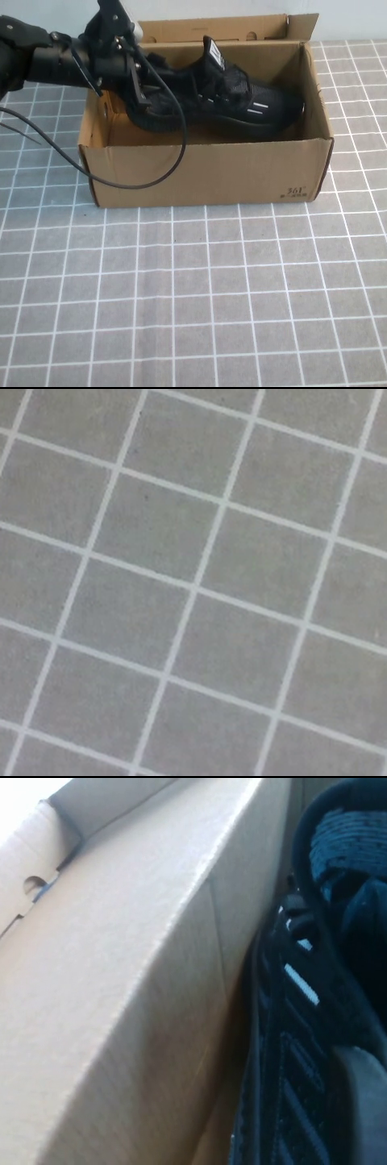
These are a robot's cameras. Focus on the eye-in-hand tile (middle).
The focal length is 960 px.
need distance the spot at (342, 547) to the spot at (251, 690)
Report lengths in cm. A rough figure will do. 7 cm
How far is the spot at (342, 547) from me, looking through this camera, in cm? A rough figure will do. 41 cm
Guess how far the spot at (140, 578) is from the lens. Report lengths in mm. 409 mm
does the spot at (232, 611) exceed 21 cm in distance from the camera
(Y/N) Y
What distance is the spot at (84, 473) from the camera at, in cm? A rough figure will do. 41 cm
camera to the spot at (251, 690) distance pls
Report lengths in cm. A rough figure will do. 40 cm
